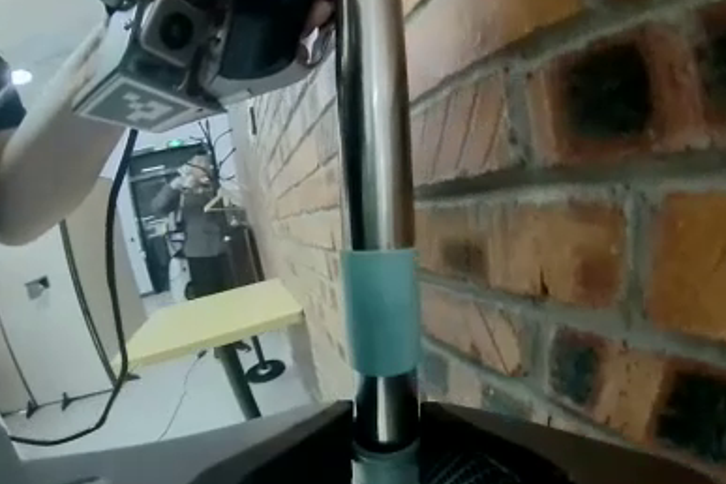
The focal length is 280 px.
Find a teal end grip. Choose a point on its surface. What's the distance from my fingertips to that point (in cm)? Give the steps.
Where the fingertips would meet: pixel (366, 400), depth ≈ 10.7 cm
Teal end grip: pixel (379, 280), depth ≈ 9.2 cm
Ahead = object depth − fingertip depth = 9.2 − 10.7 = -1.5 cm
Right of the fingertips ≈ 0.5 cm
Down from the fingertips ≈ -4.9 cm
Distance = √(ahead² + right² + down²) = √((-1.5)² + 0.5² + (-4.9)²) = 5.1 cm
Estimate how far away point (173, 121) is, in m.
0.127
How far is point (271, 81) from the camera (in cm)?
13.2
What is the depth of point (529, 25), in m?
0.095
